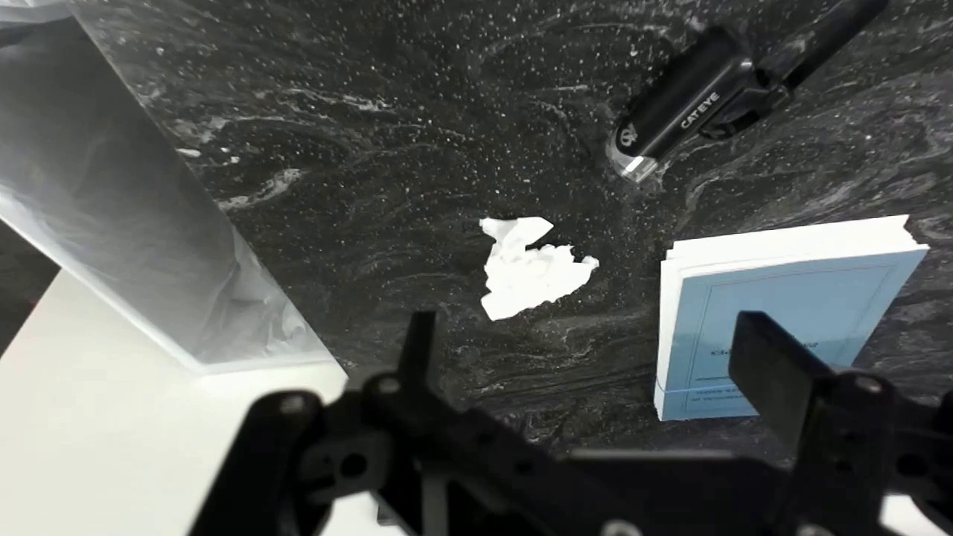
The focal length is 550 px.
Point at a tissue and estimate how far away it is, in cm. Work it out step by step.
Location: (534, 276)
Endpoints: (485, 269), (595, 267)
Span in the image = sqrt((595 - 485)**2 + (269 - 267)**2) = 110 px
Actual span ~ 8.1 cm
Depth = focal length * actual span / span in the image = 550 * 8.1 / 110 = 40.5 cm
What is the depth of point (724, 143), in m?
0.316
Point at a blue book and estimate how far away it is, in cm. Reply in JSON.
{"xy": [819, 274], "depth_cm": 38.9}
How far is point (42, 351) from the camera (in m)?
0.791
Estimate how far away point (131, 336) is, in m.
0.780
